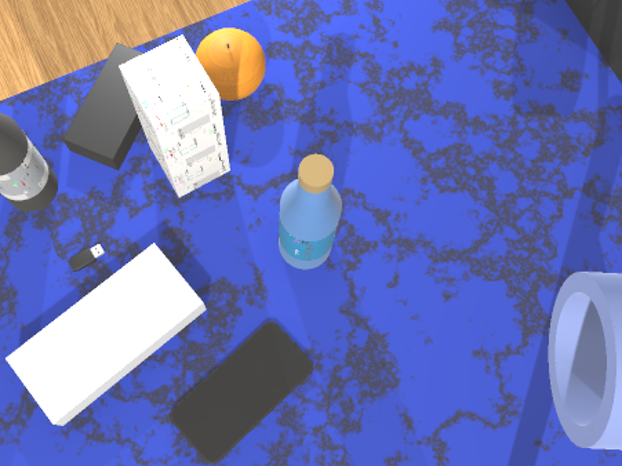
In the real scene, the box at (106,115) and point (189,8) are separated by 1.206 m, point to point.
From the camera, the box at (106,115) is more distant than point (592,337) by 0.377 m.
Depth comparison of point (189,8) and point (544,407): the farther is point (189,8).
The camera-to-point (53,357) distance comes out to 0.777 m.
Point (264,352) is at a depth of 0.822 m.
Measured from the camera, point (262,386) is 0.812 m away.
